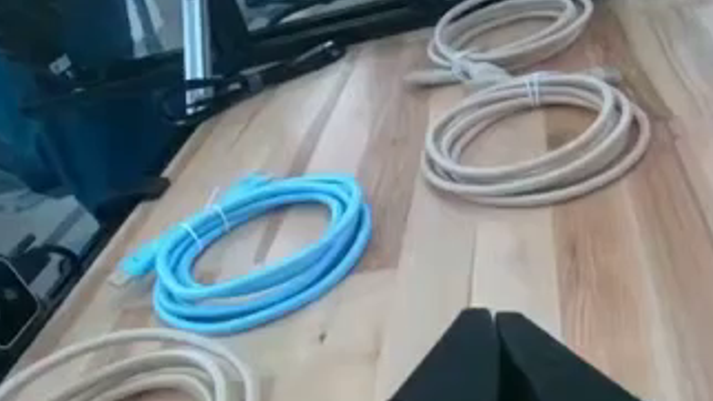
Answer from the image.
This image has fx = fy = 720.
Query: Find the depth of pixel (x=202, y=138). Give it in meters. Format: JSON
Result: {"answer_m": 0.667}
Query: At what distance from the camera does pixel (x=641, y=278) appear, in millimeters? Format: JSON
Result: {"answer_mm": 333}
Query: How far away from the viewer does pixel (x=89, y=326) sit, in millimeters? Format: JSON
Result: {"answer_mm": 453}
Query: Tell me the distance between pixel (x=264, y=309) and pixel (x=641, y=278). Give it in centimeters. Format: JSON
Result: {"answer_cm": 19.7}
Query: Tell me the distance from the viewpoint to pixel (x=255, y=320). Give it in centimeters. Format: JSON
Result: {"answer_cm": 39.5}
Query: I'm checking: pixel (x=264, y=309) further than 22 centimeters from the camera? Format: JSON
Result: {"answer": true}
